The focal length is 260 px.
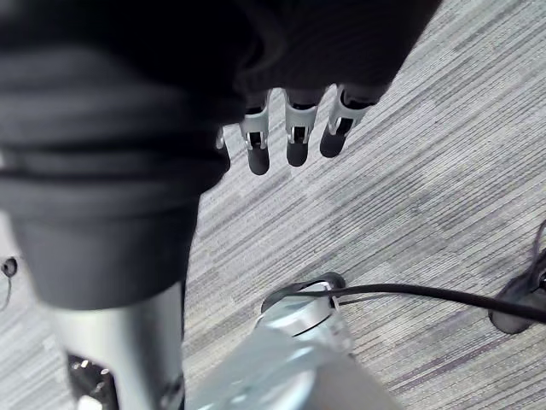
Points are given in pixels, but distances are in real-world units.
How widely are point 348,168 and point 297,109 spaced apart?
513 millimetres

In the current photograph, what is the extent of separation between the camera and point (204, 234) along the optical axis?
75.2 cm

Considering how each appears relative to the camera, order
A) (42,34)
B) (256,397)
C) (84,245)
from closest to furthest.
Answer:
(42,34), (84,245), (256,397)

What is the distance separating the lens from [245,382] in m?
0.270

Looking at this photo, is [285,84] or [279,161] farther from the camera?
[279,161]

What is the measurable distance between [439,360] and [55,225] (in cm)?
69.1

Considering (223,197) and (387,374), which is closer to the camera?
(387,374)

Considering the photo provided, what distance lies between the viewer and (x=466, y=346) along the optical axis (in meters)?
0.519

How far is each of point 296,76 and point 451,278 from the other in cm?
62.3

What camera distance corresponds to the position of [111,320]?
0.264ft

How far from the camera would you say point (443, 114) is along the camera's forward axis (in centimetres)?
56.4

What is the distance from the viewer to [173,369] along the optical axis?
9.6cm

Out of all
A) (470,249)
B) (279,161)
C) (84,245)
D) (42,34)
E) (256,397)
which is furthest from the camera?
(279,161)

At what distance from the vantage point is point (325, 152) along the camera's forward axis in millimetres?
199

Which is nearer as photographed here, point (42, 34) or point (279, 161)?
point (42, 34)

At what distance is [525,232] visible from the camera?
49.9 cm

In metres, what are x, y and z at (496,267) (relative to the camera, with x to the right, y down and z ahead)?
(0.459, 0.107, 0.512)

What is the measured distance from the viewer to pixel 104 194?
0.211ft

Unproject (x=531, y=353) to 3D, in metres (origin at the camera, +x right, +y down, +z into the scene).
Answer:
(0.509, 0.266, 0.479)

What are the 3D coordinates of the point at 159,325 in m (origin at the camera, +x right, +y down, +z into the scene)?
(-0.036, 0.037, 0.087)

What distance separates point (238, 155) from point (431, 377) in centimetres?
68.6

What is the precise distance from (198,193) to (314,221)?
0.596 metres

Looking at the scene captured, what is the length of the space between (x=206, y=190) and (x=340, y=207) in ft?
1.936
